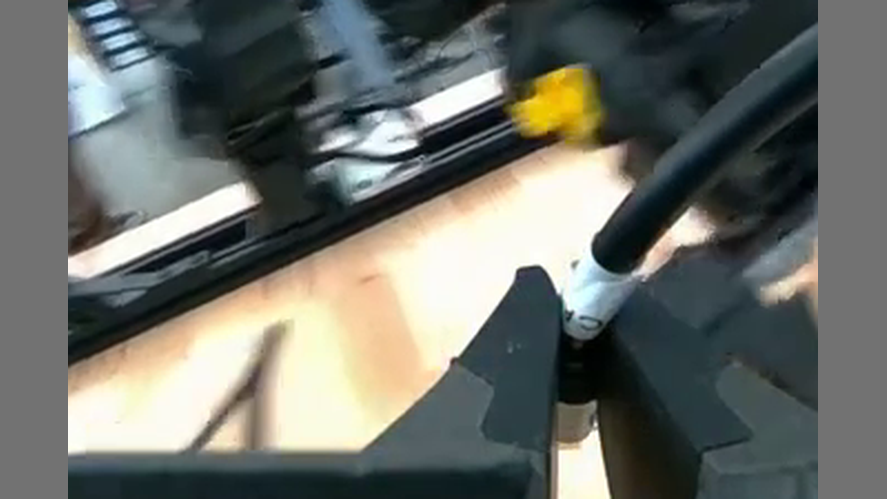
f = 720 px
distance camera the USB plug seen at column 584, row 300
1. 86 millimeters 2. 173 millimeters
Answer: 1
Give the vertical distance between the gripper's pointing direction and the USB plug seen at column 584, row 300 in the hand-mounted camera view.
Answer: 12 millimeters up
